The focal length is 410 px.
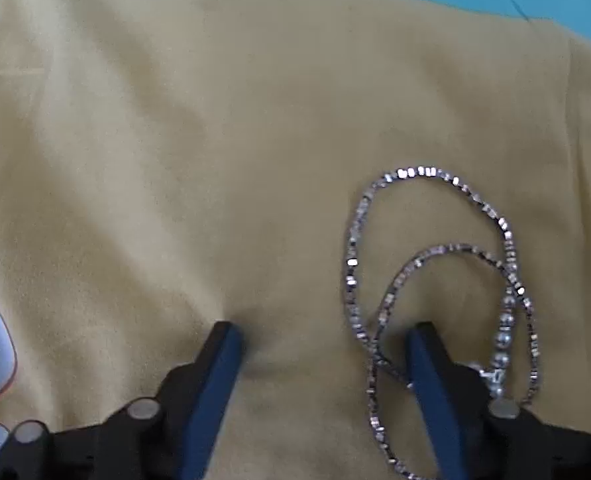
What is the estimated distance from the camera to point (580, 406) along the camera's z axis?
0.330 ft

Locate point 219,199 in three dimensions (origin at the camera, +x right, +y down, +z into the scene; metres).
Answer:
(-0.022, -0.012, 0.117)

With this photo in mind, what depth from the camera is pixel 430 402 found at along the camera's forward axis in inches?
3.41

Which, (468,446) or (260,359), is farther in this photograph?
(260,359)

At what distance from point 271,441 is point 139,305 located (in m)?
0.055

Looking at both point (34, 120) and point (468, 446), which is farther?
point (34, 120)

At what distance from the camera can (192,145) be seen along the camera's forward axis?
120 mm

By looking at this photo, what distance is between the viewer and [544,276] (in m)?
0.108

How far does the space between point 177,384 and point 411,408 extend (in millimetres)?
64

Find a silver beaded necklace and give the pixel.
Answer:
(437, 242)

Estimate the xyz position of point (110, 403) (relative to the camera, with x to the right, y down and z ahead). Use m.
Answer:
(-0.058, 0.051, 0.110)

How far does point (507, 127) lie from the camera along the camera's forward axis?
113mm

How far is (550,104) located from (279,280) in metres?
0.107

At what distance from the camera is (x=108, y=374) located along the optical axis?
0.365 feet

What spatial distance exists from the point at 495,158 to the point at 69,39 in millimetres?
161

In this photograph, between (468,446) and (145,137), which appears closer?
(468,446)

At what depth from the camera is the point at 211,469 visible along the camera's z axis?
10.5 centimetres

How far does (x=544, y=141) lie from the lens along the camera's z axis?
11.2 cm
